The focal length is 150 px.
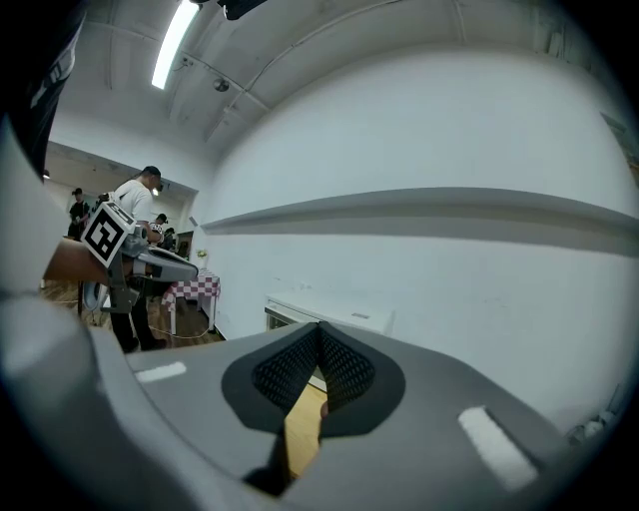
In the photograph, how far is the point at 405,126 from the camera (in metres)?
0.546

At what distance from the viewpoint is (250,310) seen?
1.253 meters

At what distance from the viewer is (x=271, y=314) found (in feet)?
1.551

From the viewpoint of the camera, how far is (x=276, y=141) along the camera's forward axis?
47.27 inches

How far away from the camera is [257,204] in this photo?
115.5 cm

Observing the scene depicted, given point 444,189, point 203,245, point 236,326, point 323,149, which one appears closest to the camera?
point 444,189

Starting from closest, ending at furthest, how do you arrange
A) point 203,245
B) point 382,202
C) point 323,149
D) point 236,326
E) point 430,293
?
1. point 430,293
2. point 382,202
3. point 323,149
4. point 236,326
5. point 203,245

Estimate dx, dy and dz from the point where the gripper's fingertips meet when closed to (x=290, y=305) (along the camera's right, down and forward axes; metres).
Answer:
(-0.091, 0.129, 0.365)

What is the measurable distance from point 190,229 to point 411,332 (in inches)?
163.54

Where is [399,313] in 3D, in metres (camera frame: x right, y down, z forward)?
(0.359, 0.287, 0.606)

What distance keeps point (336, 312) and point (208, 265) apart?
2.520 m

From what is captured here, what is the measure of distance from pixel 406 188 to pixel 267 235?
1.088m

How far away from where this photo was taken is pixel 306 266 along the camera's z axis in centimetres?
95.4

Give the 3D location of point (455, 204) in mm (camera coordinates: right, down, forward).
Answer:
(604, -206, 524)

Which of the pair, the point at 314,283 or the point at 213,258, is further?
the point at 213,258

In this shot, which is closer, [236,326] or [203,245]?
[236,326]

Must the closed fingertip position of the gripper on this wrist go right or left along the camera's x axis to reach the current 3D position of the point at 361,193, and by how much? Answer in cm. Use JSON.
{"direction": "right", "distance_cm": 19.5}

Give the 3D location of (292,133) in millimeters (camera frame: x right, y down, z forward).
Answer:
(-235, -985, 1077)

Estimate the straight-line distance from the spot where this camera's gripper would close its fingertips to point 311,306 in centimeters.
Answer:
38.2

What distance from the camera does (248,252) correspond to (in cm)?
140.4

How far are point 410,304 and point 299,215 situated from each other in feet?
2.897

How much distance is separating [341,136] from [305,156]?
278 mm

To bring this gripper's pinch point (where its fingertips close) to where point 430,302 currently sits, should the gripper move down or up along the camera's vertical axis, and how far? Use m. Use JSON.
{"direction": "down", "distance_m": 0.171}

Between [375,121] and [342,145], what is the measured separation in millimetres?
228

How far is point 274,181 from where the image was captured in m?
1.067

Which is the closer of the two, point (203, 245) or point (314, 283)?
point (314, 283)

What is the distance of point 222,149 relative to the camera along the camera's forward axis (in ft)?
8.035
